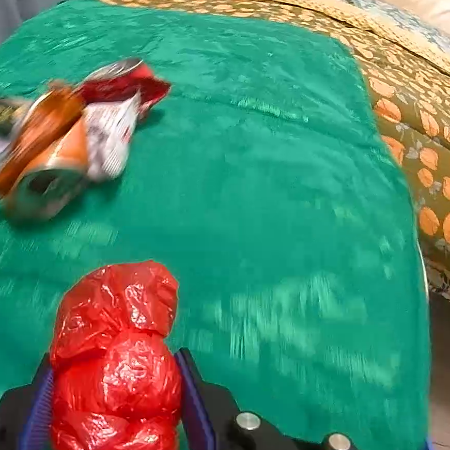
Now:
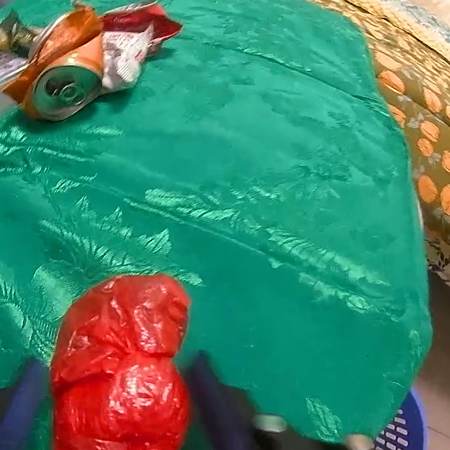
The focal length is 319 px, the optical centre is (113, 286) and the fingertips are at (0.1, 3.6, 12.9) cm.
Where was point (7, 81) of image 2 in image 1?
out of view
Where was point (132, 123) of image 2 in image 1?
[124, 216]
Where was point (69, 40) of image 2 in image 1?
[49, 129]
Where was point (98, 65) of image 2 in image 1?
[82, 156]
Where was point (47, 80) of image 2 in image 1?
[29, 182]
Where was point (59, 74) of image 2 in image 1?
[41, 175]
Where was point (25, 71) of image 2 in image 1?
[6, 166]
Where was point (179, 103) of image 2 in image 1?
[172, 186]
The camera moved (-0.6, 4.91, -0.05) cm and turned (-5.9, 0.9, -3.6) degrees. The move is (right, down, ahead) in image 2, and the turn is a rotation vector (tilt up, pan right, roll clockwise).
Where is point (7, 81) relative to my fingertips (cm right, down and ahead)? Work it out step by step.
Match in image 1: out of view, so can't triangulate
Depth: about 20.2 cm
Right of the camera: about -8.4 cm
Down from the camera: about -16.1 cm
Offset = (right, down, depth) - fingertips = (-8.4, -16.1, 20.2) - (0.1, 3.6, 12.9) = (-8.5, -19.7, 7.3) cm
Between the fingers? no
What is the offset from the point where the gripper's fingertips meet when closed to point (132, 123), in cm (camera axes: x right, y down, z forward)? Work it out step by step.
Match in image 1: (124, 216)
Lens distortion: too large to triangulate
Depth: about 19.8 cm
Right of the camera: about 1.2 cm
Down from the camera: about -11.2 cm
Offset = (right, down, depth) - fingertips = (1.2, -11.2, 19.8) - (0.1, 3.6, 12.9) = (1.1, -14.8, 6.9) cm
Between the fingers? no
